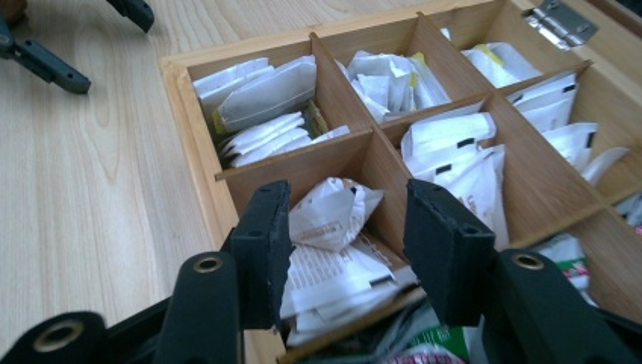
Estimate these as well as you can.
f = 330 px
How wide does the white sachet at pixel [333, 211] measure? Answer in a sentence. The estimated width of the white sachet at pixel [333, 211] is 3 centimeters.
